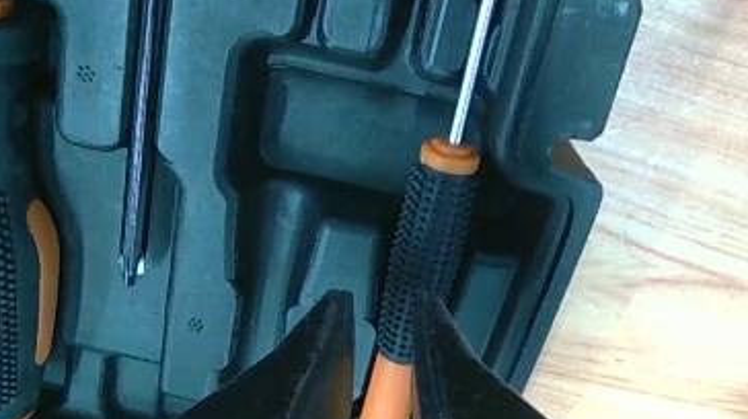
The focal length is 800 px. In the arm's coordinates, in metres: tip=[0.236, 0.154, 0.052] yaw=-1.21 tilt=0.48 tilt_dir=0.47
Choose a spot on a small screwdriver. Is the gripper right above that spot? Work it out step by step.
Small screwdriver: pixel (426, 235)
Spot straight below the gripper: (386, 283)
Error right in the image ~ 0.009 m
Error up in the image ~ 0.012 m
Image right, in the arm's axes = (cos(yaw), sin(yaw)) = (cos(-1.21), sin(-1.21)) = (0.353, -0.936)
Image up, in the arm's axes = (-sin(yaw), cos(yaw)) = (0.936, 0.353)
Move = error right * image right + error up * image up = 0.009 * (0.353, -0.936) + 0.012 * (0.936, 0.353) = (0.014, -0.004) m
New position = tip + move = (0.236, 0.154) + (0.014, -0.004) = (0.250, 0.150) m
Distance to move = sqrt(0.014**2 + (-0.004)**2) = 0.015 m
Lined up (within 0.02 m)? 0.015 < 0.02, so yes
